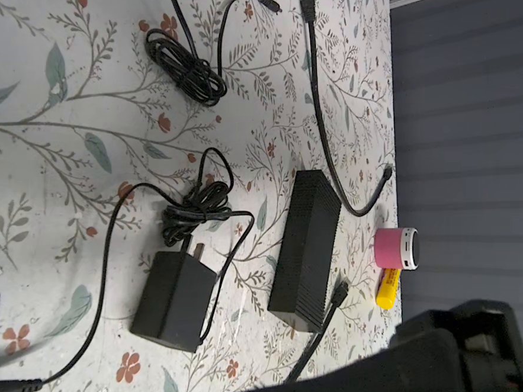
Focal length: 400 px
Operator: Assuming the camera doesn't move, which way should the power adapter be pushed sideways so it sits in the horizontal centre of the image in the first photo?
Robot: right
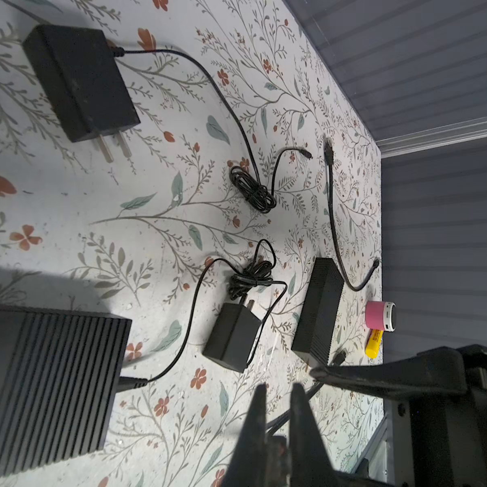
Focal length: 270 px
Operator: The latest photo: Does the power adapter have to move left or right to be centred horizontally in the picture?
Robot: right
